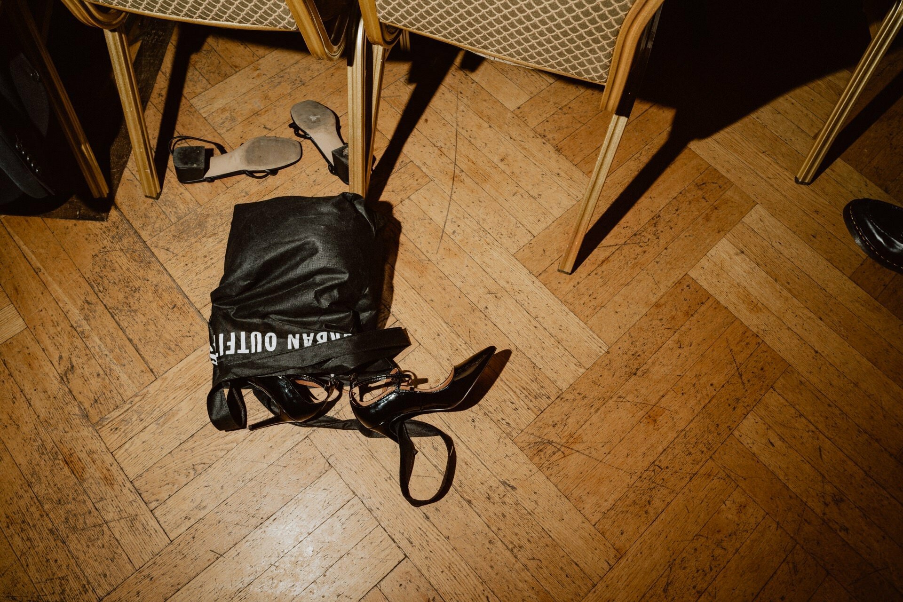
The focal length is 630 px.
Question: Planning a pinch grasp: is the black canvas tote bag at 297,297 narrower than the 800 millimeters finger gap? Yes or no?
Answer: yes

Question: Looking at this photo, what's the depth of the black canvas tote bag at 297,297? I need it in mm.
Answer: About 1020 millimeters.

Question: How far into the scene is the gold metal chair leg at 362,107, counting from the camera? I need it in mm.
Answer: 1053 millimeters.

